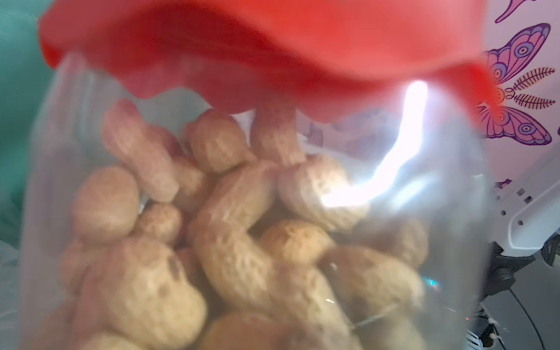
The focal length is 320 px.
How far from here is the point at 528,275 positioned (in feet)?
2.381

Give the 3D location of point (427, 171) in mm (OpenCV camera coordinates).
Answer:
(37, -1, 94)

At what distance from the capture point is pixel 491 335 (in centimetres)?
57.3

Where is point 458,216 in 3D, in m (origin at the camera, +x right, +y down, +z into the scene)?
(0.056, 0.012, 0.122)

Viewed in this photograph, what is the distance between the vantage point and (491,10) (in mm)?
617

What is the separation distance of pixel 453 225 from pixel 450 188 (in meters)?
0.023

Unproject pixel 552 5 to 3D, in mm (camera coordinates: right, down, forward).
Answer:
(412, -250, 601)

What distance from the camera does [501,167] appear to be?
0.773 m

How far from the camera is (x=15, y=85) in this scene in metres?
0.245

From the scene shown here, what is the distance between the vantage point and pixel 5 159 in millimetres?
273

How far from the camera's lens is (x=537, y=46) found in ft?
2.094

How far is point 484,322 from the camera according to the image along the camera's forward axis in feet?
1.916

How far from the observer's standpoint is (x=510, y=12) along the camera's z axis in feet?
2.015
